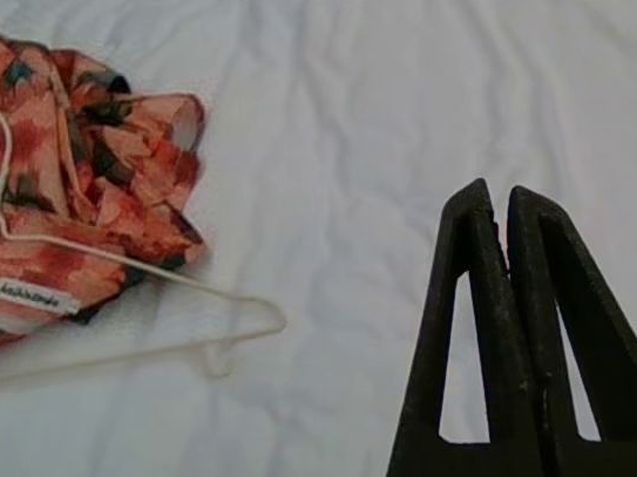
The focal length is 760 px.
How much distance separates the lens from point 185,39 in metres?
0.789

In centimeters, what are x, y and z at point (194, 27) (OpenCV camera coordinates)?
(-12.3, -21.4, 79.6)

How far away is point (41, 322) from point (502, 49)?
1.534 ft

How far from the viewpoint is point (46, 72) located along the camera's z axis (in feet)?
2.294

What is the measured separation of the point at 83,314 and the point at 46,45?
33.1cm

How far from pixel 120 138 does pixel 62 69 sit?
109 millimetres

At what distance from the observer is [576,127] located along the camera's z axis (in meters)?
0.653

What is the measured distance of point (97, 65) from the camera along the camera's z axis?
0.739m

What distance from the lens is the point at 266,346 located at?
0.595 m

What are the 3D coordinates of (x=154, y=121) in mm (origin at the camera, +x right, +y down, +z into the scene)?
(-140, -102, 689)

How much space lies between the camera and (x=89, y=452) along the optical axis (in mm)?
569

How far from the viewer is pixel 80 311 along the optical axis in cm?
61.4

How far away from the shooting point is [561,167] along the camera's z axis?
63.4cm

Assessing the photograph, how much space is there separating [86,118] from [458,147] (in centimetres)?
32.0

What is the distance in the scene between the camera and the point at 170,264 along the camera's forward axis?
24.36 inches

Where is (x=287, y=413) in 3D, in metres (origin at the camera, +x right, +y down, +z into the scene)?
(-0.021, 0.127, 0.562)

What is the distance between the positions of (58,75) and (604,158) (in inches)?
19.09

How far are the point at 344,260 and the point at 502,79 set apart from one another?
23.8 centimetres
